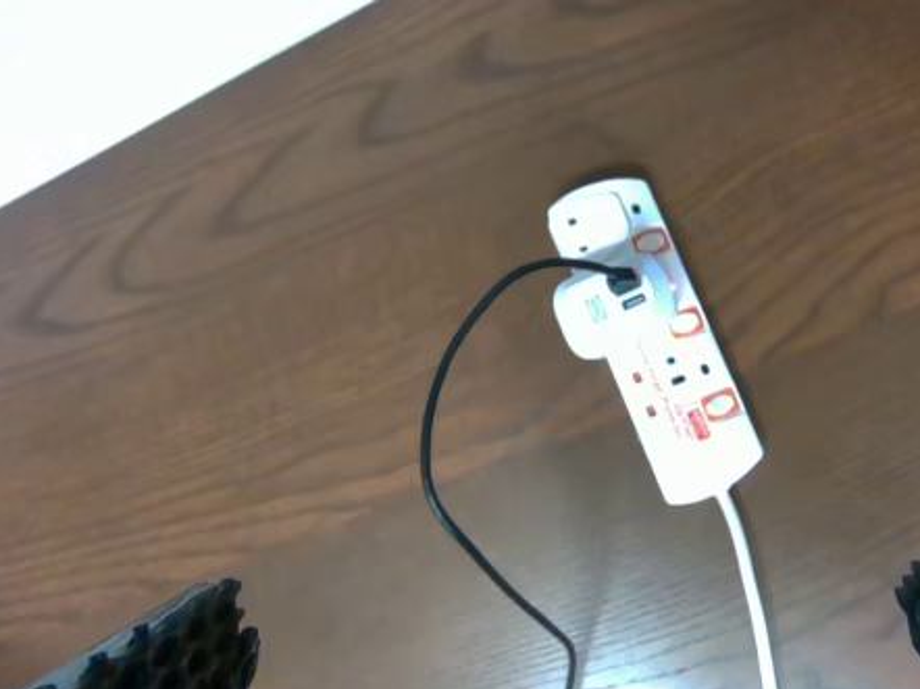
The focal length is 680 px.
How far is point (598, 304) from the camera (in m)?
0.391
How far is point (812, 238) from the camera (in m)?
0.425
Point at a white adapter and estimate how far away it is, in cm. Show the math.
Pixel: (637, 325)
Edges: (576, 189), (710, 497)
Size in pixels = sqrt((710 - 576)^2 + (497 - 189)^2) = 336 px
True size: about 20.7 cm
Depth = focal length * true size / size in pixels = 680 * 20.7 / 336 = 41.9 cm
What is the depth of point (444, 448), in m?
0.469
